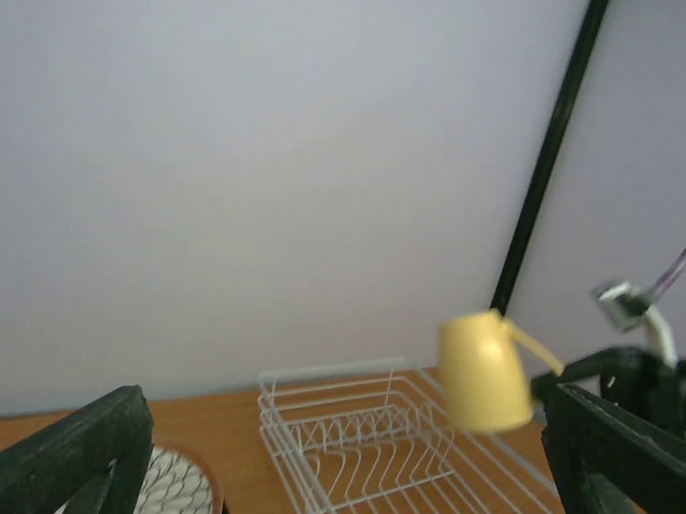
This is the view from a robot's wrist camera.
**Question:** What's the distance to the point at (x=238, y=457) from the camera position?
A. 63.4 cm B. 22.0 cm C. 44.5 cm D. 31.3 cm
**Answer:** A.

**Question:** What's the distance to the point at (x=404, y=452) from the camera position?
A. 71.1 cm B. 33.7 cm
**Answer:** A.

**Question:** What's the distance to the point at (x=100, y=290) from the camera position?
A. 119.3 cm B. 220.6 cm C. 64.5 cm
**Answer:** C.

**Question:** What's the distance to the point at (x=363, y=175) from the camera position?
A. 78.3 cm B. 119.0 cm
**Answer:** A.

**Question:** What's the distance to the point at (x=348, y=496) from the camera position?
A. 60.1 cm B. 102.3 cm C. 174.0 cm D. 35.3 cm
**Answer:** A.

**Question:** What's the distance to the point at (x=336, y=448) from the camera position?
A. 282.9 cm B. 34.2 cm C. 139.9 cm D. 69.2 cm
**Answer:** D.

